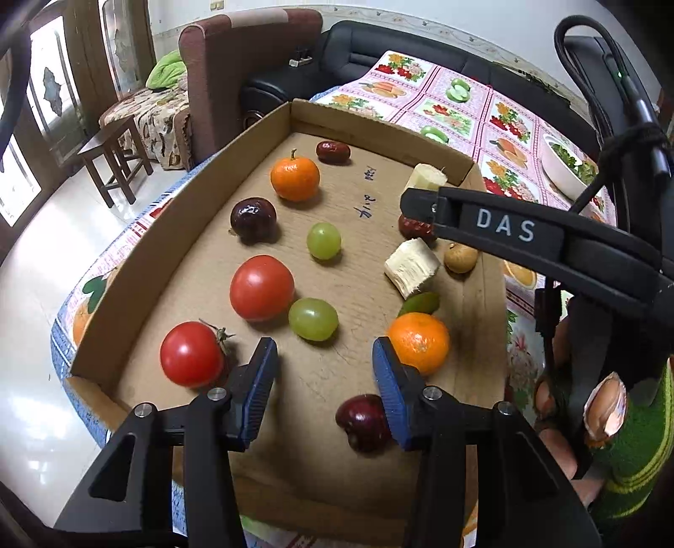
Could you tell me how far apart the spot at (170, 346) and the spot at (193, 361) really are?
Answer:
About 1.3 centimeters apart.
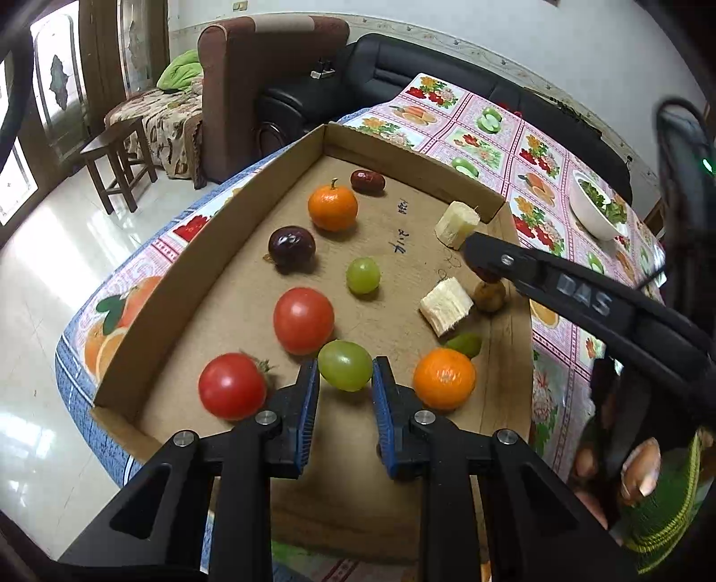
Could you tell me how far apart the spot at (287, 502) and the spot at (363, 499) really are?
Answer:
About 3.8 centimeters apart.
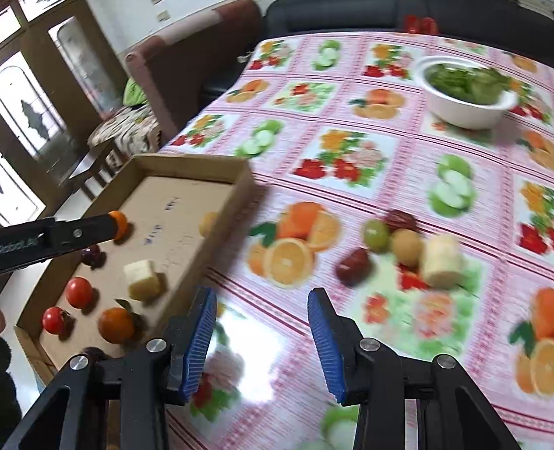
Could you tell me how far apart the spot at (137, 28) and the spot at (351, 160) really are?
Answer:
About 307.7 centimeters apart.
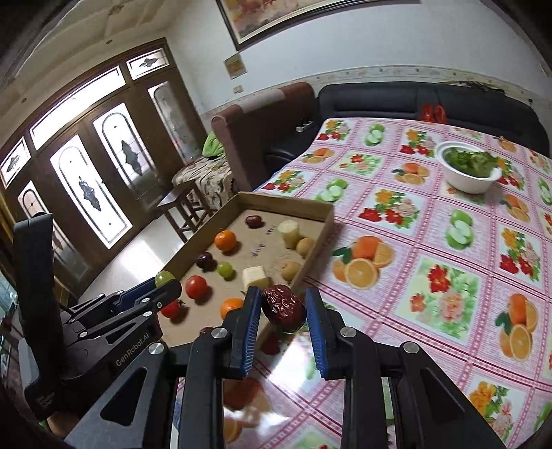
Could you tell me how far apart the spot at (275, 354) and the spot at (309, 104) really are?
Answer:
About 192.2 centimeters apart.
